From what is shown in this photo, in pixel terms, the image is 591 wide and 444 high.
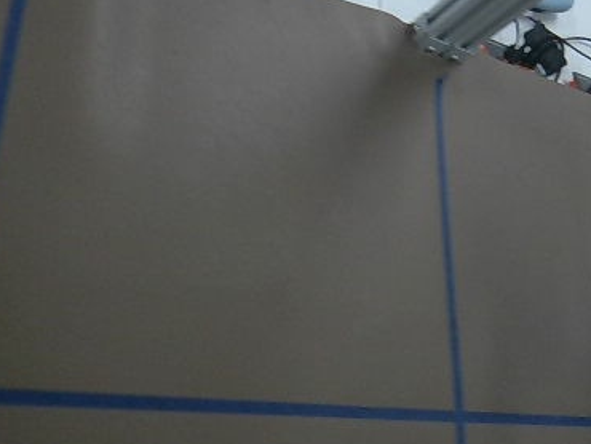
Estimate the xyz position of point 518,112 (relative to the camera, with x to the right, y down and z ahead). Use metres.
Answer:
(0.251, -0.124, 0.819)

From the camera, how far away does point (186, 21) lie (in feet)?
2.03

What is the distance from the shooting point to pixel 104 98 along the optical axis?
1.839 ft

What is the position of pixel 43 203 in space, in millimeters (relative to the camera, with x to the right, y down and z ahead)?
(-168, -12, 518)

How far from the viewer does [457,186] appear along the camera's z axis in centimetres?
75.1

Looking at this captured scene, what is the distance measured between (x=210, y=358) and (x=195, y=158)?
0.511ft

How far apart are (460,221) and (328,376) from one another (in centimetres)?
22.4

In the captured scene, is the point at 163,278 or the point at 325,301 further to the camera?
the point at 325,301

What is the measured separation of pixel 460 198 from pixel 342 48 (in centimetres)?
19.3

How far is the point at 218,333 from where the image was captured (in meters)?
0.58

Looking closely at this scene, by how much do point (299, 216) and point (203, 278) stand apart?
0.369 ft

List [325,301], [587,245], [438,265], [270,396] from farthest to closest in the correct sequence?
1. [587,245]
2. [438,265]
3. [325,301]
4. [270,396]

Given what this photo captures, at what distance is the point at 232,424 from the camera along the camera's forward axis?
1.850ft

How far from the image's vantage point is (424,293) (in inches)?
27.47

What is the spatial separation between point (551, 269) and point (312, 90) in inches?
12.79

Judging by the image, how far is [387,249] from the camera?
0.69m

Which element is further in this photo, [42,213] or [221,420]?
[221,420]

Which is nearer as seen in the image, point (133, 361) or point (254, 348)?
point (133, 361)

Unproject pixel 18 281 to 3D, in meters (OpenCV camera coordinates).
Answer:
(-0.177, 0.039, 0.498)

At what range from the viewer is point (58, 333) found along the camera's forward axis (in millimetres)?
505

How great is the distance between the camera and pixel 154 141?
57.8 centimetres

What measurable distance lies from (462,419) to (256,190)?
0.29 metres

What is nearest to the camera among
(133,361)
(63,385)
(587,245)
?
(63,385)
